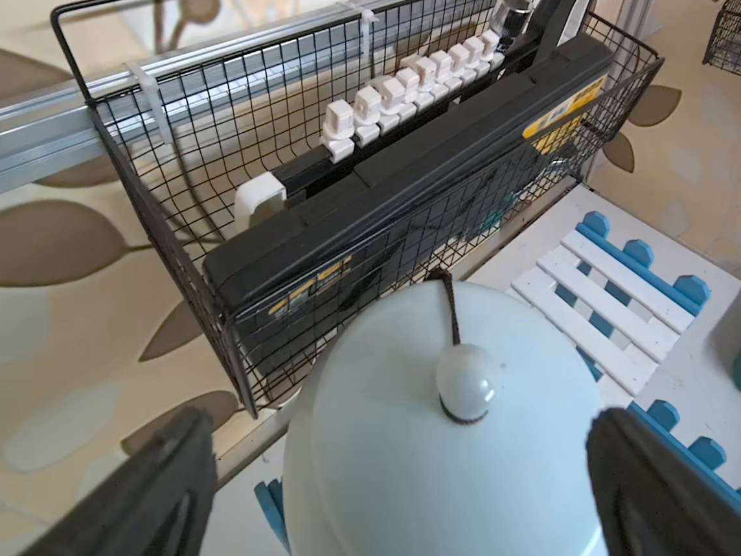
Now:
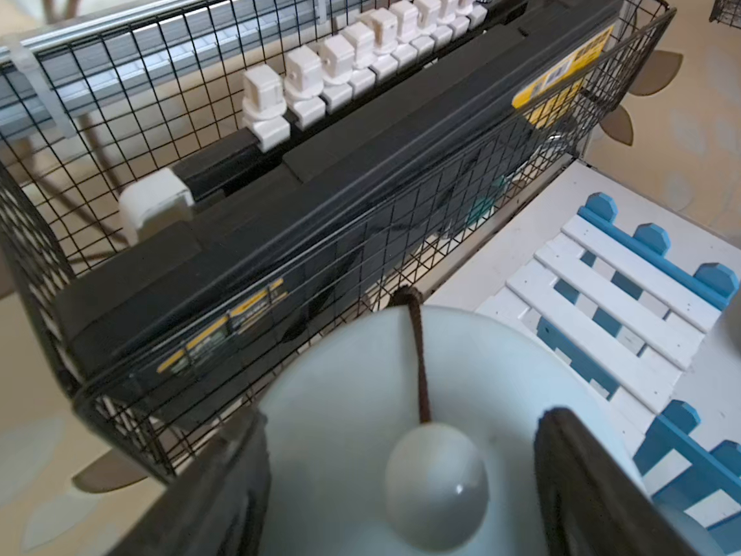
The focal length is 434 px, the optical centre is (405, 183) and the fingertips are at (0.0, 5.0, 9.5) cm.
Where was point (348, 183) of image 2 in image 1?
[403, 188]
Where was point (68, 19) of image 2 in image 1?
[172, 50]
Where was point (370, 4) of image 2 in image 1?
[405, 42]
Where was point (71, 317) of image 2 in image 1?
[219, 269]
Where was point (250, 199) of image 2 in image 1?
[333, 196]
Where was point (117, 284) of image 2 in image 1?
[249, 248]
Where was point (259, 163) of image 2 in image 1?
[331, 171]
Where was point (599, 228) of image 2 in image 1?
[593, 242]
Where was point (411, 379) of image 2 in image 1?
[447, 328]
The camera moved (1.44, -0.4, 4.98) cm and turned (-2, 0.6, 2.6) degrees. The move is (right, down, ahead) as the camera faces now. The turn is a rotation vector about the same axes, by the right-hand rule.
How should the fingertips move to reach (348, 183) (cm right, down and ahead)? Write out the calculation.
In image 1: (403, 188)
Lens distortion: small
Without the rotation = (403, 188) rotated by (2, -0.6, -2.6) degrees = (398, 173)
Parallax in x = 398 - 348 = 50 px
Pixels from centre = 398 - 405 = -7 px
Depth = (focal length × move right - pixels from centre × move ahead) / parallax = (434 × 1.44 - (-7) × 4.98) / 50 = (624.96 - (-34.86)) / 50 = 659.82 / 50 = 13.2 cm
Right of the camera = (x - centre x) × depth / focal length = (348 - 405) × 13.2 / 434 = -1.7 cm
Down from the camera = (y - centre y) × depth / focal length = (183 - 183) × 13.2 / 434 = 0.0 cm
Offset = (right, down, depth) - fingertips = (-1.7, 0.0, 13.2) - (0.0, 5.0, 9.5) = (-1.7, -5.0, 3.7) cm
Is that point where the fingertips would close? no
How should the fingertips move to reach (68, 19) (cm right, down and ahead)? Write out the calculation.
In image 1: (172, 50)
Lens distortion: small
Without the rotation = (172, 50) rotated by (2, -0.6, -2.6) degrees = (157, 43)
Parallax in x = 157 - 68 = 89 px
Pixels from centre = 157 - 405 = -248 px
Depth = (focal length × move right - pixels from centre × move ahead) / parallax = (434 × 1.44 - (-248) × 4.98) / 89 = (624.96 - (-1235.04)) / 89 = 1860 / 89 = 20.9 cm
Right of the camera ≈ -16.2 cm
Down from the camera ≈ -7.4 cm
Offset = (right, down, depth) - fingertips = (-16.2, -7.4, 20.9) - (0.0, 5.0, 9.5) = (-16.2, -12.4, 11.4) cm
Is that point where the fingertips would close? no
